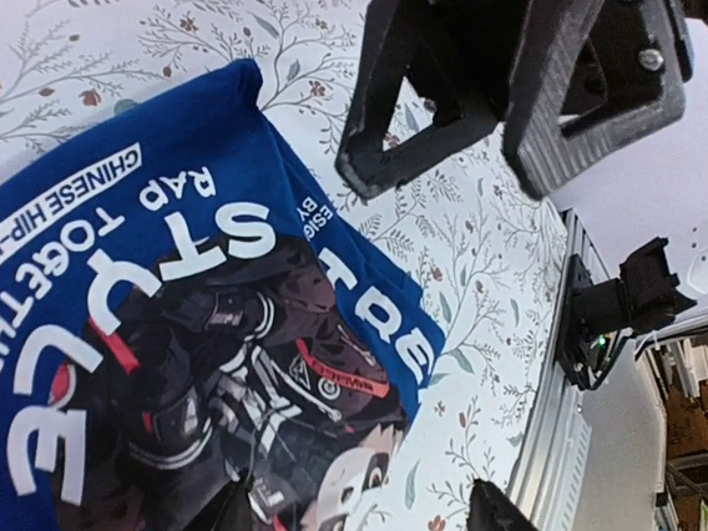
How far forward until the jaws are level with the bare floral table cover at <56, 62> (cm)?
Looks like 13.5 centimetres.
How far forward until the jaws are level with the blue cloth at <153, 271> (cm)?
Looks like 7.9 centimetres.
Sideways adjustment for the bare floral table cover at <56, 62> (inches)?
For the bare floral table cover at <56, 62>: 6.3 inches left.
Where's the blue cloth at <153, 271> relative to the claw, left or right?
I'm going with left.
